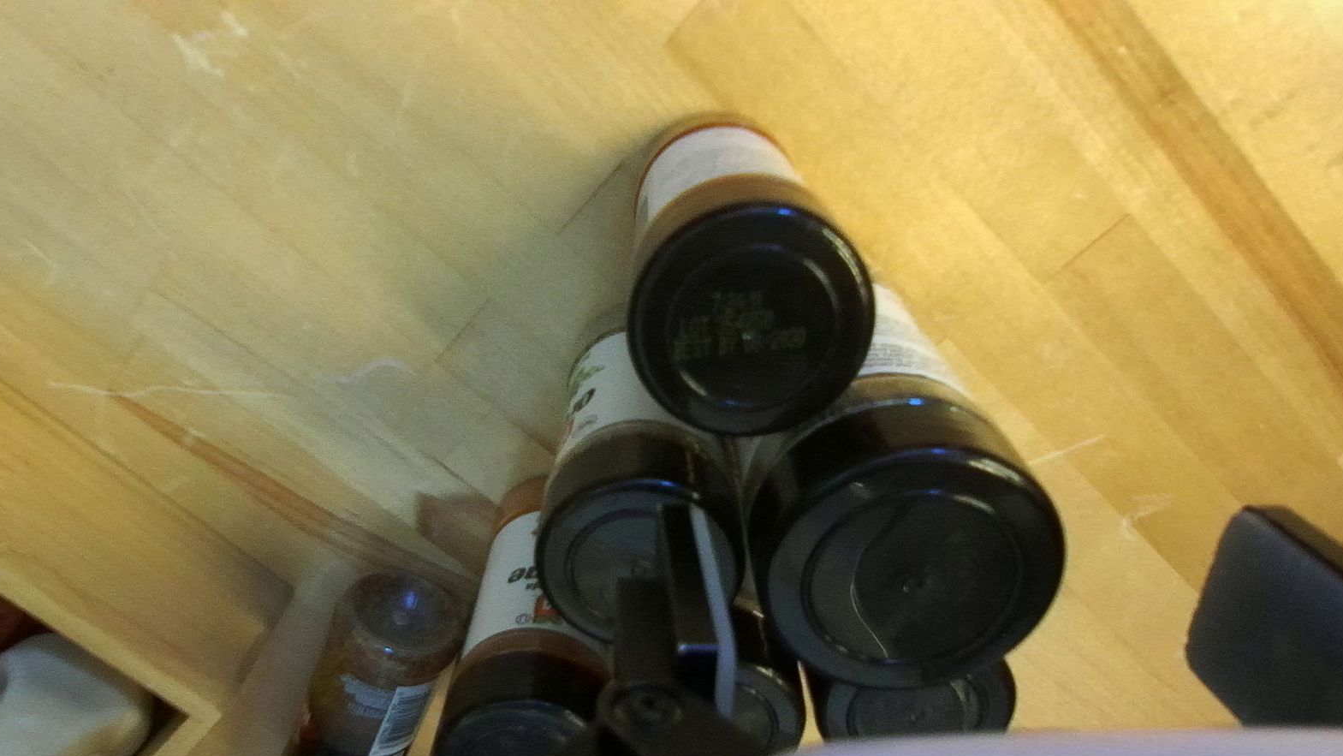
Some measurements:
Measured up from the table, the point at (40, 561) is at five centimetres.
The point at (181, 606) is four centimetres above the table.
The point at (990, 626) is thirteen centimetres above the table.
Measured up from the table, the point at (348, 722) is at four centimetres.
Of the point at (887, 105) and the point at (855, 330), the point at (887, 105) is lower.
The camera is twenty-six centimetres above the table.
